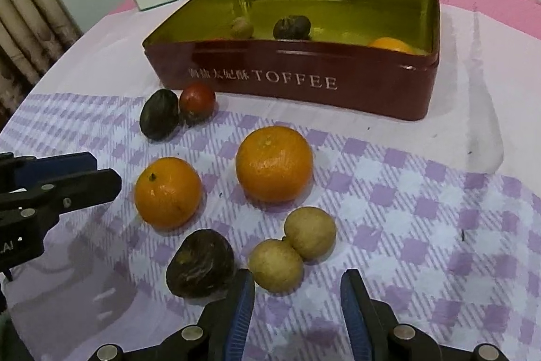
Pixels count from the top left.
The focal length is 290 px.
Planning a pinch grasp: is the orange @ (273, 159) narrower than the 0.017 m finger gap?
No
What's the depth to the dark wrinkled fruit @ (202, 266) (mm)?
About 126 mm
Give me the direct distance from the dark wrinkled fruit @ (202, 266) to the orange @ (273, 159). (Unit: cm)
About 6.1 cm
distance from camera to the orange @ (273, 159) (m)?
About 0.143 m
